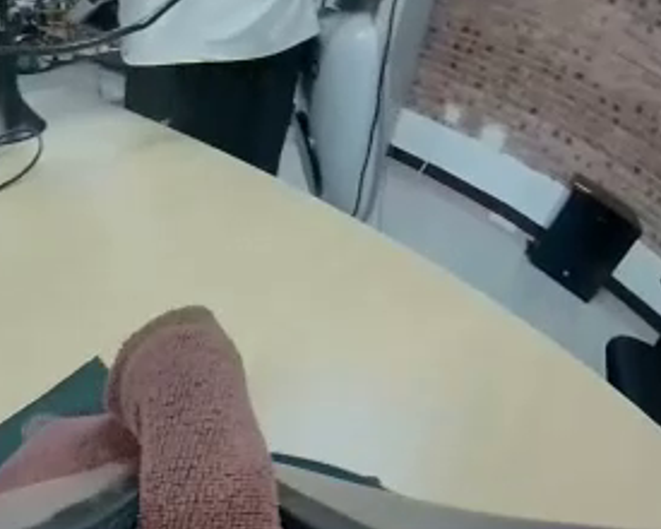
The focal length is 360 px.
[request] How far back from the lens is point (268, 217)?
A) 14.9 centimetres
B) 31.8 centimetres
[reply] B) 31.8 centimetres
[request] Camera-wise, point (126, 366) or point (371, 515), which is closer?
A) point (371, 515)
B) point (126, 366)
[reply] A) point (371, 515)
[request] Measure point (97, 140) to point (126, 366), straight line.
A) 60.3 centimetres
B) 93.8 centimetres
C) 38.7 centimetres
D) 146.1 centimetres
[reply] C) 38.7 centimetres
[request] What's the distance from my viewpoint to point (162, 381)?
A) 15.5 centimetres
B) 8.8 centimetres
[reply] B) 8.8 centimetres
[request] Camera distance of point (258, 508)?
A) 4.1 centimetres
B) 6.8 centimetres
[reply] B) 6.8 centimetres
